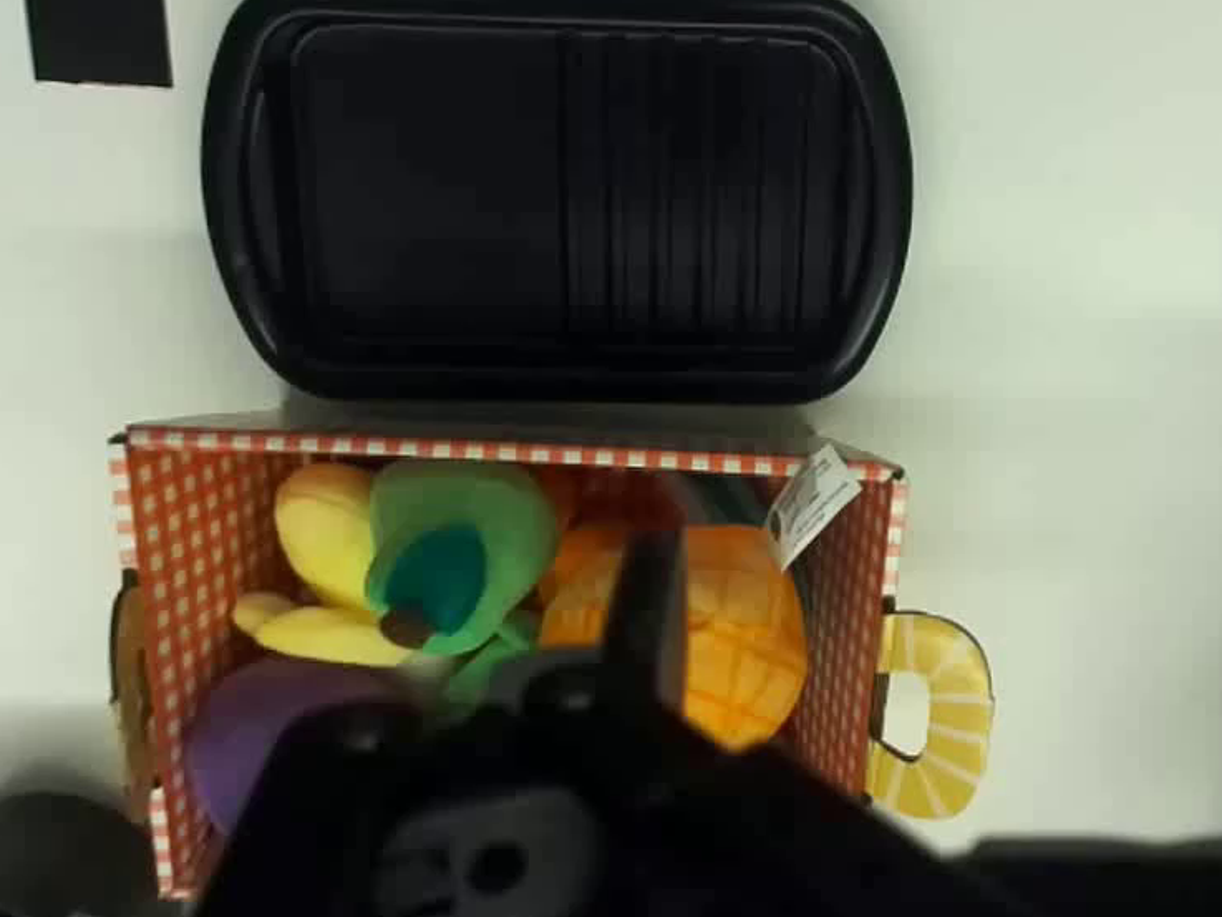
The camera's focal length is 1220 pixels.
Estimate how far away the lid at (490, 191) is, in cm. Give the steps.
True span ≈ 25.8 cm
Edges: (205, 183), (909, 205)
Span in pixels = √((909 − 205)² + (205 − 183)²) = 704 px
Distance from the camera = focal length × true span / span in pixels = 1220 × 25.8 / 704 = 44.7 cm
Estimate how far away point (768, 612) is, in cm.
40.0
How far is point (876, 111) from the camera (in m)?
0.449
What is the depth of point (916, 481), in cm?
51.5
